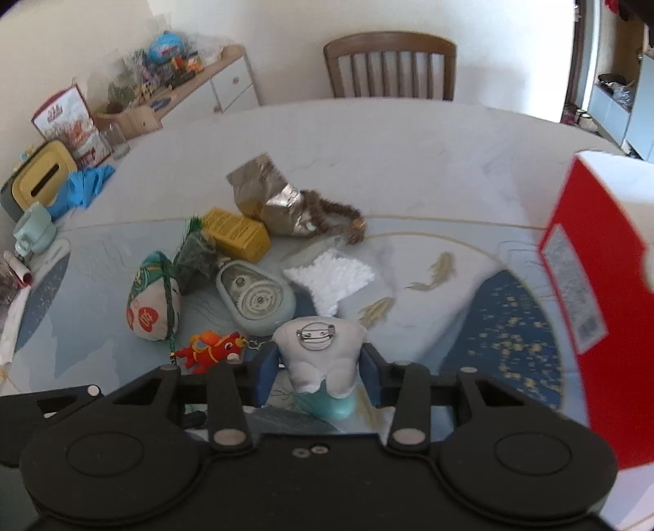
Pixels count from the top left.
Looking at this photo, is the point at column 171, row 189 farther from the camera than the point at column 250, row 255? -> Yes.
Is it more than 62 centimetres from the camera to the point at column 348, row 154? -> No.
What's the z-distance of the point at column 124, row 382 from the camera (centimetres)? -> 22.4 centimetres.
Tell me the distance between the point at column 348, row 154 and the point at column 250, row 255. Report lengths in centimetres. -> 19.2 centimetres.
Can you tell how far the point at column 285, row 428 is from the camera (centimetres)? -> 18.5 centimetres.
